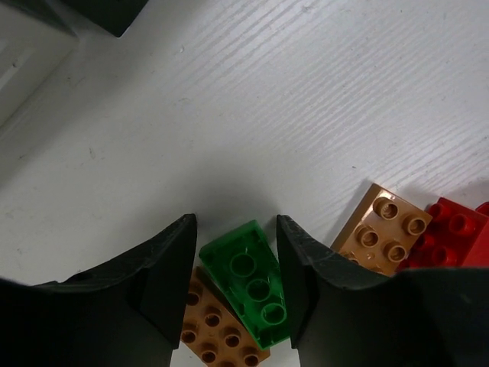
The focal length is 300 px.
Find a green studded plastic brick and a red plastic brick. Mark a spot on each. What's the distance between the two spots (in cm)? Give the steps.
Green studded plastic brick: at (240, 261), depth ≈ 14.4 cm
Red plastic brick: at (455, 237), depth ≈ 13.1 cm
Offset across the image ≈ 9.7 cm
Depth offset = 14.4 − 13.1 = 1.3 cm
Distance = √(offset across the image² + depth offset²) = √(9.7² + 1.3²) = 9.8 cm
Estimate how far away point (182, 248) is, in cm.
11.7
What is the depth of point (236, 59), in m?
0.133
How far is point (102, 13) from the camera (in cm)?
10.8
